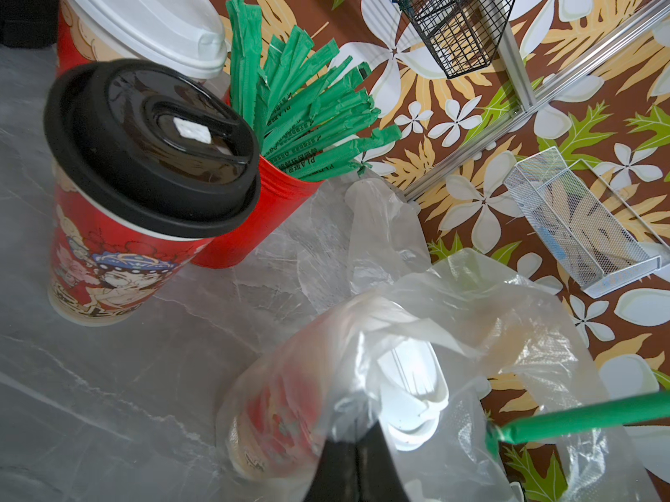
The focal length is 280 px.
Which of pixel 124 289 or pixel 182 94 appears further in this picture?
pixel 124 289

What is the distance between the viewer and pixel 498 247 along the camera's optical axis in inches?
27.52

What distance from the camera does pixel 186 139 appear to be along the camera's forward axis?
13.6 centimetres

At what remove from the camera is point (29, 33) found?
0.900ft

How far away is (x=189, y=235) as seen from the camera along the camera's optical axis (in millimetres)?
133

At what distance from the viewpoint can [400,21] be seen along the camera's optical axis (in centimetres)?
50.5

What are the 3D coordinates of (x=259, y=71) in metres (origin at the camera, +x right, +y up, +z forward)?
(-0.056, 0.127, 0.216)

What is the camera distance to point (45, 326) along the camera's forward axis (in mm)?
211

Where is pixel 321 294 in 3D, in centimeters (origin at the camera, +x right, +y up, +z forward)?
(-1.8, -5.9, 41.8)

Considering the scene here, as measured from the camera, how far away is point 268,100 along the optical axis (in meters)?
0.24

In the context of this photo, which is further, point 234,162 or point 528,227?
point 528,227

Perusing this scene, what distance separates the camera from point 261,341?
0.32 metres

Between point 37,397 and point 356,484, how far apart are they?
0.24 metres

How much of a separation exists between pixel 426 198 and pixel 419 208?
38mm

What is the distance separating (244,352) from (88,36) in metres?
0.25

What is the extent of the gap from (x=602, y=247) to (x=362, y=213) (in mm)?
503

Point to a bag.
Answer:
[518, 303]

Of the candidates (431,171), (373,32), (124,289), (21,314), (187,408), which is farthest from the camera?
(431,171)
